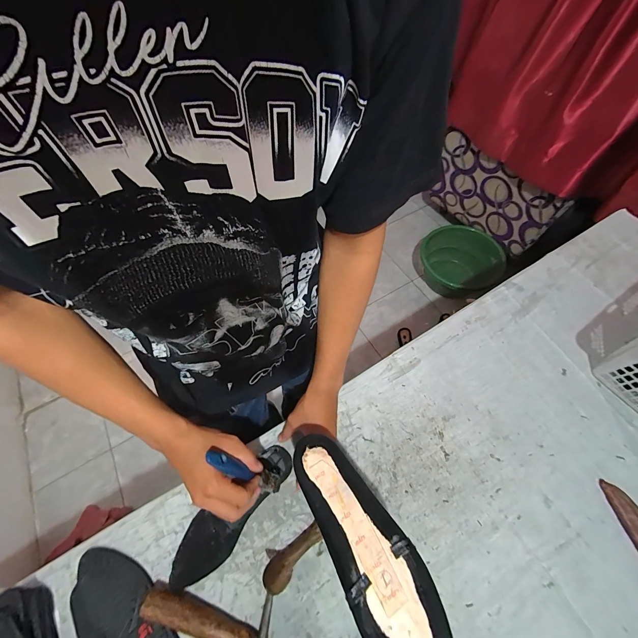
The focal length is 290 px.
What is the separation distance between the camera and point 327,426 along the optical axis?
18.67 inches

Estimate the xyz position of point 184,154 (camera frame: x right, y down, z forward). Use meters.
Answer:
(-0.078, -0.095, 0.170)

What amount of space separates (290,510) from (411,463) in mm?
222

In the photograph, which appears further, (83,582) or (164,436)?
(83,582)

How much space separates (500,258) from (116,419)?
1.695 meters

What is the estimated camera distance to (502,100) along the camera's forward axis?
118.3 cm

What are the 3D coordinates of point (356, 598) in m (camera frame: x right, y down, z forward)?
(0.037, 0.275, 0.288)

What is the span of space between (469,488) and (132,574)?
0.550 m

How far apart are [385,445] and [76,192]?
537mm

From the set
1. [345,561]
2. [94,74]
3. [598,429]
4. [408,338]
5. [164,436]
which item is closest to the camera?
[94,74]

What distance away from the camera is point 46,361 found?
0.302 meters

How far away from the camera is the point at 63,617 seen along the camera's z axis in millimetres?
429

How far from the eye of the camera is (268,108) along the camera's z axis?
0.169 m

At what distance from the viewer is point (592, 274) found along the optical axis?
2.323 feet

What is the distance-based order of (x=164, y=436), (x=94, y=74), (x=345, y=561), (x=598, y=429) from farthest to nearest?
(x=598, y=429) → (x=164, y=436) → (x=345, y=561) → (x=94, y=74)

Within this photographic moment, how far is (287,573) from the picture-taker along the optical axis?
1.403ft

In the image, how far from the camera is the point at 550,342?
2.009ft

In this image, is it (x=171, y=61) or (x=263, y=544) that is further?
(x=263, y=544)

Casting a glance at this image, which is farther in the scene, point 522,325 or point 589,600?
point 522,325

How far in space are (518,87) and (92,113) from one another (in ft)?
5.004

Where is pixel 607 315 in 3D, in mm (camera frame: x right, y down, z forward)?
(629, -8, 637)

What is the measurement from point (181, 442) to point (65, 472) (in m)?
1.344

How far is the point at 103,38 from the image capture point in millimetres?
124
